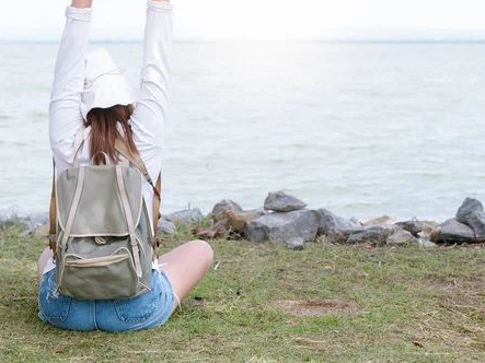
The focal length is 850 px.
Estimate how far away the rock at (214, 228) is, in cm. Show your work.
Endpoints: (195, 233), (229, 227)
Actual span ≈ 26.6 cm
Apparent span = √((229 − 195)² + (233 − 227)²) = 35 px
Depth = focal length × actual span ÷ apparent span = 850 × 26.6 ÷ 35 = 646.0 cm
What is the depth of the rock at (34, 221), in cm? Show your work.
Endpoints: (22, 222), (48, 219)
Actual span ≈ 23.5 cm
Apparent span = √((48 − 22)² + (222 − 219)²) = 26 px
Depth = focal length × actual span ÷ apparent span = 850 × 23.5 ÷ 26 = 768.3 cm
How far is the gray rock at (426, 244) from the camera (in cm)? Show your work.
Endpoints: (416, 240), (437, 246)
Actual span ≈ 16.4 cm
Apparent span = √((437 − 416)² + (246 − 240)²) = 22 px
Depth = focal length × actual span ÷ apparent span = 850 × 16.4 ÷ 22 = 633.6 cm
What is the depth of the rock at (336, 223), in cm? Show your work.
Endpoints: (317, 210), (359, 228)
Actual span ≈ 35.1 cm
Apparent span = √((359 − 317)² + (228 − 210)²) = 46 px
Depth = focal length × actual span ÷ apparent span = 850 × 35.1 ÷ 46 = 648.6 cm
